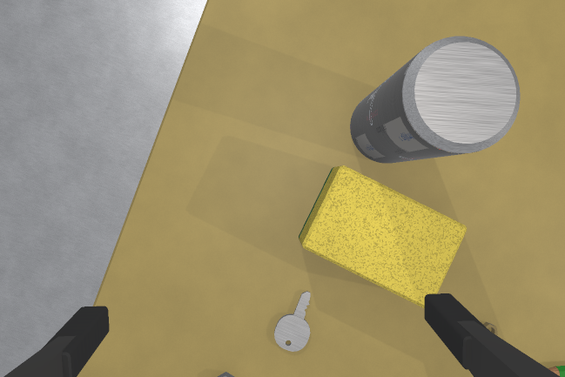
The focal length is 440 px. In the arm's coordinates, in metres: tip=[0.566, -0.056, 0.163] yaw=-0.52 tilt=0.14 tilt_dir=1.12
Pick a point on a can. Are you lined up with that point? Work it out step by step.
Can: at (439, 104)
Spot straight below the gripper: (268, 237)
Offset right in the image ≈ 0.077 m
Offset up in the image ≈ 0.073 m
Image right, in the arm's axes = (cos(yaw), sin(yaw)) = (cos(-0.52), sin(-0.52)) = (0.868, -0.497)
Image up, in the arm's axes = (-sin(yaw), cos(yaw)) = (0.497, 0.868)
Move = offset right × image right + offset up × image up = 0.077 × (0.868, -0.497) + 0.073 × (0.497, 0.868) = (0.103, 0.025) m
Goal = tip + move = (0.566, -0.056) + (0.103, 0.025) = (0.669, -0.031) m
Distance to move = √(0.103² + 0.025²) = 0.106 m
Lined up (within 0.02 m)? 0.106 ≥ 0.02, so no
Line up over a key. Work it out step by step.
Key: at (293, 326)
Spot straight below the gripper: (268, 237)
Offset right in the image ≈ 0.016 m
Offset up in the image ≈ -0.064 m
Image right, in the arm's axes = (cos(yaw), sin(yaw)) = (cos(-0.52), sin(-0.52)) = (0.868, -0.497)
Image up, in the arm's axes = (-sin(yaw), cos(yaw)) = (0.497, 0.868)
Move = offset right × image right + offset up × image up = 0.016 × (0.868, -0.497) + (-0.064) × (0.497, 0.868) = (-0.018, -0.064) m
Goal = tip + move = (0.566, -0.056) + (-0.018, -0.064) = (0.548, -0.120) m
Distance to move = √((-0.018)² + (-0.064)²) = 0.066 m
Lined up before the move (within 0.02 m)? 0.066 ≥ 0.02, so no
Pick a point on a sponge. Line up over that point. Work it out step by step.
Sponge: at (381, 235)
Spot straight below the gripper: (268, 237)
Offset right in the image ≈ 0.073 m
Offset up in the image ≈ 0.004 m
Image right, in the arm's axes = (cos(yaw), sin(yaw)) = (cos(-0.52), sin(-0.52)) = (0.868, -0.497)
Image up, in the arm's axes = (-sin(yaw), cos(yaw)) = (0.497, 0.868)
Move = offset right × image right + offset up × image up = 0.073 × (0.868, -0.497) + 0.004 × (0.497, 0.868) = (0.065, -0.033) m
Goal = tip + move = (0.566, -0.056) + (0.065, -0.033) = (0.631, -0.089) m
Distance to move = √(0.065² + (-0.033)²) = 0.073 m
Lined up before the move (within 0.02 m)? 0.073 ≥ 0.02, so no
